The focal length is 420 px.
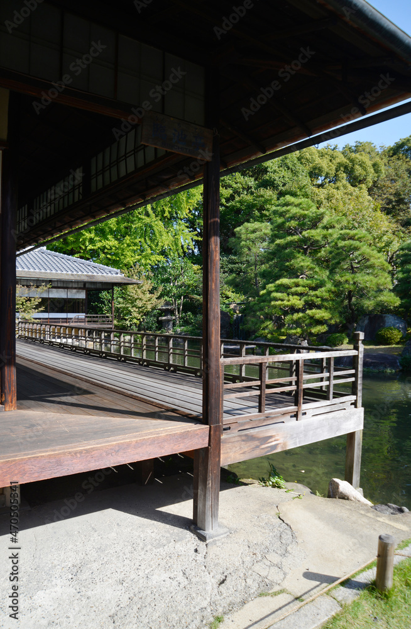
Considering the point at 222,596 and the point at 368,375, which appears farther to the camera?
the point at 368,375

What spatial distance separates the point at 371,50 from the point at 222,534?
16.6 ft

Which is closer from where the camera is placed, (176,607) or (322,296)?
(176,607)

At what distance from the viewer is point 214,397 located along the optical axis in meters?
4.61

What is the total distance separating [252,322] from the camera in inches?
915

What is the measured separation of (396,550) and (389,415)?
9366mm

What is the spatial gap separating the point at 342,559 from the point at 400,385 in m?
14.6

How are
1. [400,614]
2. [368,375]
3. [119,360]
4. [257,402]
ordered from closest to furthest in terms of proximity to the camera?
1. [400,614]
2. [257,402]
3. [119,360]
4. [368,375]

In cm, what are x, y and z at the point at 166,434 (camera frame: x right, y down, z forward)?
(-41, 125, 437)

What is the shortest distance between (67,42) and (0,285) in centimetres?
248

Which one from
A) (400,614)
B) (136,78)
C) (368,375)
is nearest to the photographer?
(400,614)

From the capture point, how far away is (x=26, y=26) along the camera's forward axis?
11.1ft

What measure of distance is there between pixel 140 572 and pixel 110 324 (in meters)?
22.3

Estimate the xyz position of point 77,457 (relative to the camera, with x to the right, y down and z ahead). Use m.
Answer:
(-1.17, 1.30, 3.84)

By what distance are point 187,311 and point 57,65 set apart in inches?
1260

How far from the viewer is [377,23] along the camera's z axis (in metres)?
3.20

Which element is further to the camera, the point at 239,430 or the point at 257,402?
the point at 257,402

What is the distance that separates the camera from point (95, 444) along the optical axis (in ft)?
13.0

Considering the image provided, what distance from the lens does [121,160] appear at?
6.21 m

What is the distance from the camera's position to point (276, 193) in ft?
111

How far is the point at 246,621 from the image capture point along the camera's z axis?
3.38 meters

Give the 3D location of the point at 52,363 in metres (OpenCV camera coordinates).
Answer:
(-3.73, 1.20, 10.27)

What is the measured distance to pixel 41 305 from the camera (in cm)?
2348
